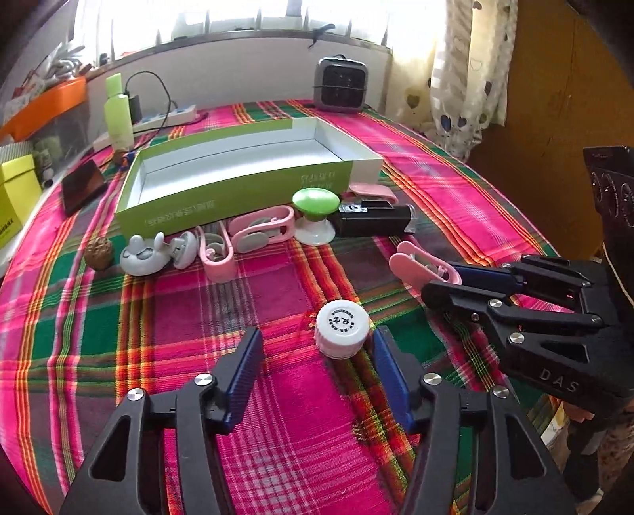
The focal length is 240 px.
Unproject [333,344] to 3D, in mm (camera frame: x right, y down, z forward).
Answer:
(8, 35, 111)

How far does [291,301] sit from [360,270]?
5.3 cm

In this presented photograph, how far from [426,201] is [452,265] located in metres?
0.117

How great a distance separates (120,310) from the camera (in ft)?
0.405

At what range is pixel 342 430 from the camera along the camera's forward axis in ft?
0.321

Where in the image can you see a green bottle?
(118, 111)

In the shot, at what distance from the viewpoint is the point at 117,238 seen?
0.164 meters

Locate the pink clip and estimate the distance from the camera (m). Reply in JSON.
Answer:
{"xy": [416, 263], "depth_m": 0.140}

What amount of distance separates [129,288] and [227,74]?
0.649m

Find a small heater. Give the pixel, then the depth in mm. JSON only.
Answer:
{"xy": [340, 85], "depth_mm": 413}

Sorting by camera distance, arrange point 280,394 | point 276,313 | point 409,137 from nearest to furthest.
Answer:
1. point 280,394
2. point 276,313
3. point 409,137

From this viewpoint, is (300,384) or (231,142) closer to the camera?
(300,384)

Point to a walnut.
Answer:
(98,247)

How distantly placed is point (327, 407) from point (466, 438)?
8.3cm

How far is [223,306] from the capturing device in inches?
5.37

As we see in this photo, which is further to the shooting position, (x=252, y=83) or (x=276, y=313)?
(x=252, y=83)

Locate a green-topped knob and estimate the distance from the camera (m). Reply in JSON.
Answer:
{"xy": [316, 202], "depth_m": 0.162}

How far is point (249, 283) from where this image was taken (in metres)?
0.150

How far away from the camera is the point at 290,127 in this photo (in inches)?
11.22

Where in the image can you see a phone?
(83, 184)

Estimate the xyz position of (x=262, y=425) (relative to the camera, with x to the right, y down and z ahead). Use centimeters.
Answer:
(-2.6, 7.4, 9.6)

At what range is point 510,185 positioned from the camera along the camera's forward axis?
73.3 cm

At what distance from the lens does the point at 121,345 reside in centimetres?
10.9
